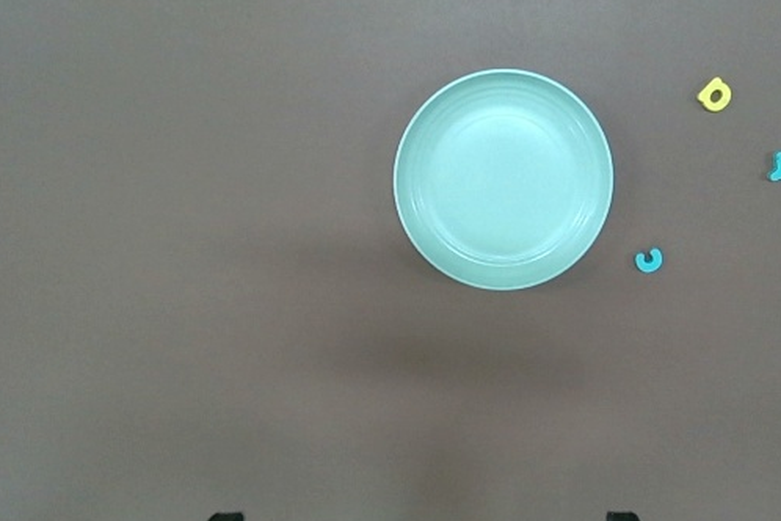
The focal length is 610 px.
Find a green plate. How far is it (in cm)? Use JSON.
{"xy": [504, 174], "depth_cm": 56.2}
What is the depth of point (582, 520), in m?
0.68
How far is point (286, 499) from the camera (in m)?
0.68
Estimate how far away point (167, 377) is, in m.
0.64
